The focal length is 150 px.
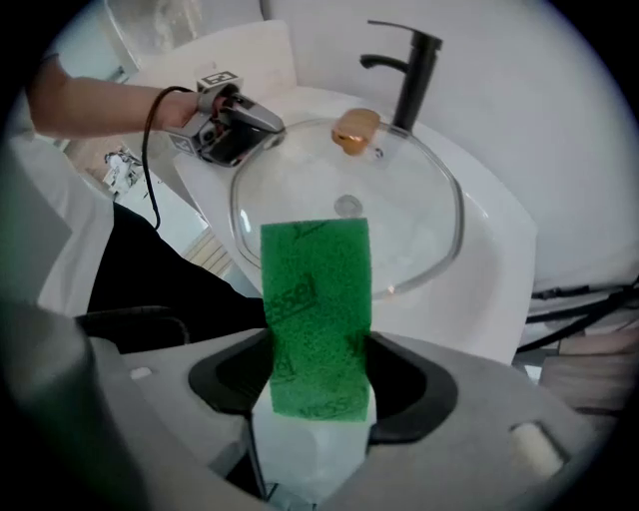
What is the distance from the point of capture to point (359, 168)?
0.215 metres

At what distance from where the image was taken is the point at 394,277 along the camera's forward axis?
0.177m

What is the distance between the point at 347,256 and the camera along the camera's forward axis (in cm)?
9.7

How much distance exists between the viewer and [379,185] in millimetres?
204

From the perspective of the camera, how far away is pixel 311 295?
9.6 centimetres

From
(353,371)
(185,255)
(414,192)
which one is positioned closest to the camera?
(353,371)

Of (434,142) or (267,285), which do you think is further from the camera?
(434,142)

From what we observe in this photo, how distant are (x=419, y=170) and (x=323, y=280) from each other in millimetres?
243

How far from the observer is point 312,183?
0.657 feet

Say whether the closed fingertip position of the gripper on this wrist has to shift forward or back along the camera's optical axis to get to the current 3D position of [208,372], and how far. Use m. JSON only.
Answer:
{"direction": "back", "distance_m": 0.061}

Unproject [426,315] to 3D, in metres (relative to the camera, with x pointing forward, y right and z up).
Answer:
(0.165, 0.140, -0.079)

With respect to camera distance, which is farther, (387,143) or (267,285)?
(387,143)

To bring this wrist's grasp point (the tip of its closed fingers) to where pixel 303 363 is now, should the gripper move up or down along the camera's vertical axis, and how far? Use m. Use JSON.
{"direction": "down", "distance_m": 0.024}

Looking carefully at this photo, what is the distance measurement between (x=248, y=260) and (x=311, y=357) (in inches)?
4.27

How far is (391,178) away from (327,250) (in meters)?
0.192

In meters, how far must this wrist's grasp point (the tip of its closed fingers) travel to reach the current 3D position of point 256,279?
0.072

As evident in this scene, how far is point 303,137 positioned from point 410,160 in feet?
0.613

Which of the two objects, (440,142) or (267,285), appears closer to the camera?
(267,285)

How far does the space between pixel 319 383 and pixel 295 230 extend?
0.364 feet

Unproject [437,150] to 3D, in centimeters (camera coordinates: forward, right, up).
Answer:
(19.5, 21.0, 18.8)

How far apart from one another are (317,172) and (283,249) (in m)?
0.163

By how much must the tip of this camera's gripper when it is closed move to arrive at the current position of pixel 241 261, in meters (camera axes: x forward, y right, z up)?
(0.041, -0.075, 0.046)

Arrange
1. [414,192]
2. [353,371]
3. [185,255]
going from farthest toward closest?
1. [185,255]
2. [414,192]
3. [353,371]

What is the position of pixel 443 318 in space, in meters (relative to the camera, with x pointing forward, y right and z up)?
(0.160, 0.167, -0.085)

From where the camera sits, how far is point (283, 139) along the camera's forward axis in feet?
0.719

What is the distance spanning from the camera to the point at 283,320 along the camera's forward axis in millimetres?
96

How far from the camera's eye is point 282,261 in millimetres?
96
